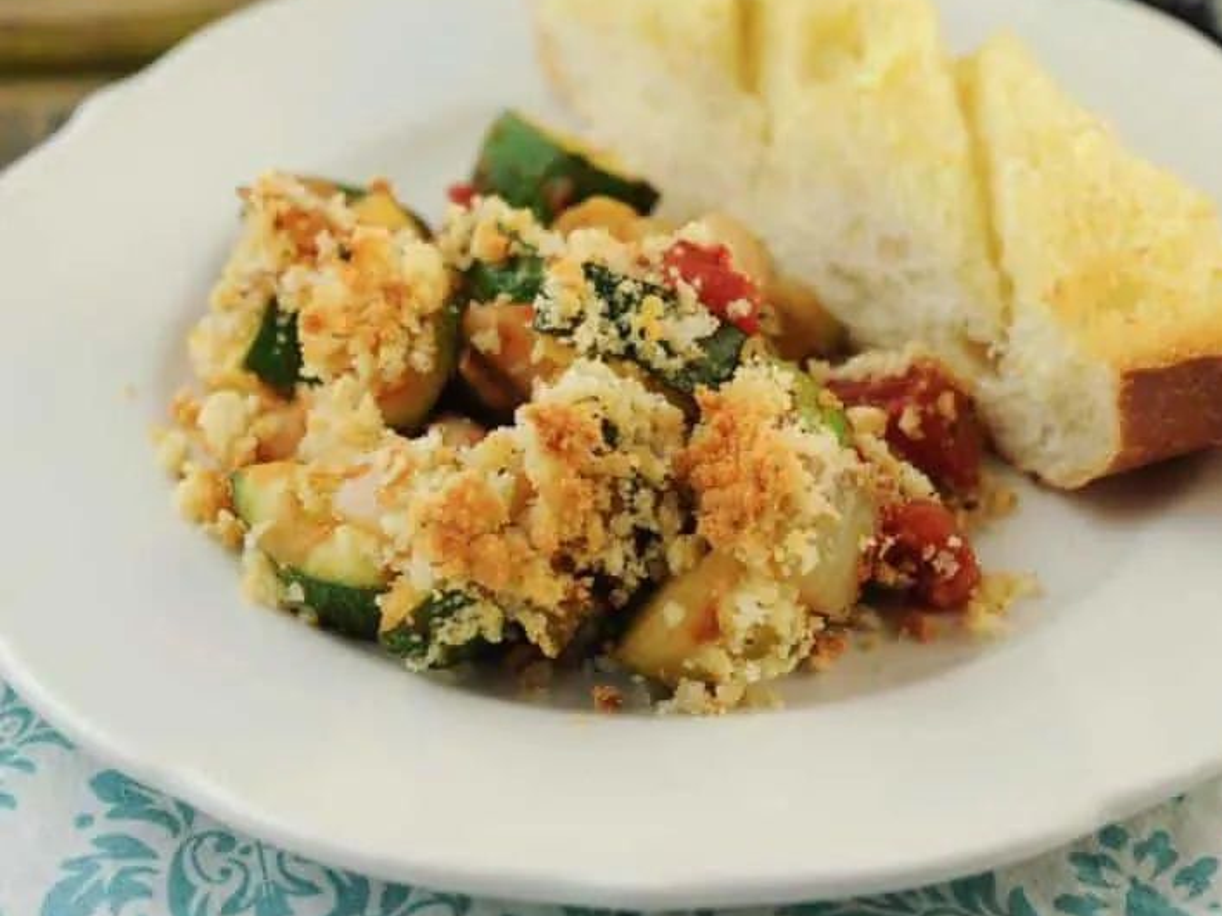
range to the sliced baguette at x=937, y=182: 511 millimetres
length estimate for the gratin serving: 126 millimetres
